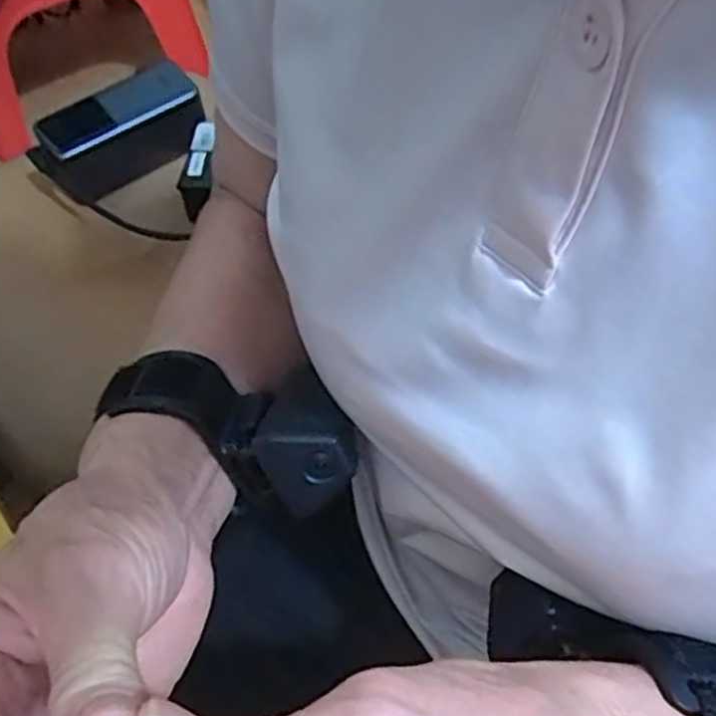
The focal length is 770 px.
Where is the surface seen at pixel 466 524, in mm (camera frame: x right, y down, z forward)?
(34, 53, 228)

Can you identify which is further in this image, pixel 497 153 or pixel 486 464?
pixel 486 464

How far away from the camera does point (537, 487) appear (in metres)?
0.196

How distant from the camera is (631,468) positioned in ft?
0.575

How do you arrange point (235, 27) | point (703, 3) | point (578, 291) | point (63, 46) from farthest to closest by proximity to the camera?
1. point (63, 46)
2. point (235, 27)
3. point (578, 291)
4. point (703, 3)

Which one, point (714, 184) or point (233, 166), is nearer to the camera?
point (714, 184)

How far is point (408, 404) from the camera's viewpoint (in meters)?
0.217

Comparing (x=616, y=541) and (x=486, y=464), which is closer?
(x=616, y=541)

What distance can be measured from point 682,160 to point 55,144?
0.600 meters

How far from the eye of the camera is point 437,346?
0.663ft

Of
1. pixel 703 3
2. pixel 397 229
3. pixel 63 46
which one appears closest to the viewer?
pixel 703 3

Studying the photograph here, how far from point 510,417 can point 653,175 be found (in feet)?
0.215

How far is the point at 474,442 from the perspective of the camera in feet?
0.671

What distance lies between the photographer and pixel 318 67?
21.8 centimetres

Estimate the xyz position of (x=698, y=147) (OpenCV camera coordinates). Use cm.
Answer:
(6.3, -3.6, 14.9)

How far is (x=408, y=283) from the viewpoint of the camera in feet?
0.664

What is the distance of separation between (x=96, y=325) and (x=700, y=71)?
0.565 meters

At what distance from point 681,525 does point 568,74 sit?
97 millimetres

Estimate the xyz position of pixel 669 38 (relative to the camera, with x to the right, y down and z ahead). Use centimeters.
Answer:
(5.4, -5.2, 14.5)

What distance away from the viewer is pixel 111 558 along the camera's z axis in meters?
0.190

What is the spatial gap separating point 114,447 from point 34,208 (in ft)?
1.637

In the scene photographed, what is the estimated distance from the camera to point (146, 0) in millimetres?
1288

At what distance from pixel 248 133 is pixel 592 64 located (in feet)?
0.604
